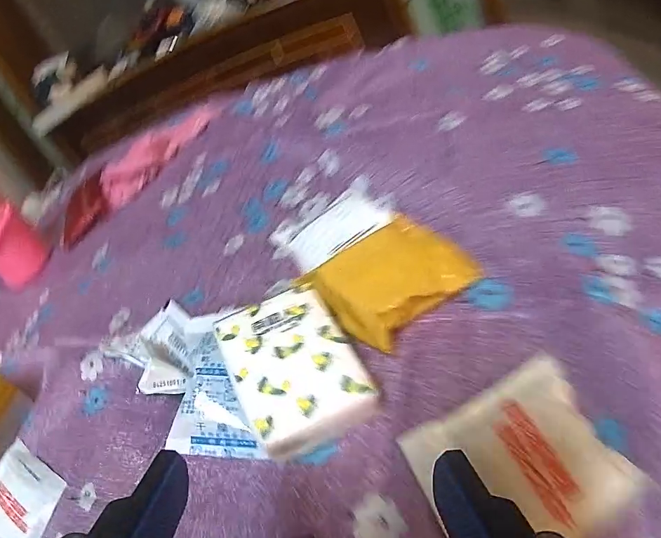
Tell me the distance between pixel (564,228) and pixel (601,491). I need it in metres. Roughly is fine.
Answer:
about 0.15 m
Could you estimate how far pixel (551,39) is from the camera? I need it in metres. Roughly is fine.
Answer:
about 0.43 m
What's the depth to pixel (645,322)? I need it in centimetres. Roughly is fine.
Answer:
about 16 cm
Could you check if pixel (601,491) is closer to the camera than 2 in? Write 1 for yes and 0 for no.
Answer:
0
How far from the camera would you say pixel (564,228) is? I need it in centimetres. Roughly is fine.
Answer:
about 23 cm
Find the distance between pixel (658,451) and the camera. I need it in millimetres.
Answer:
about 122 mm
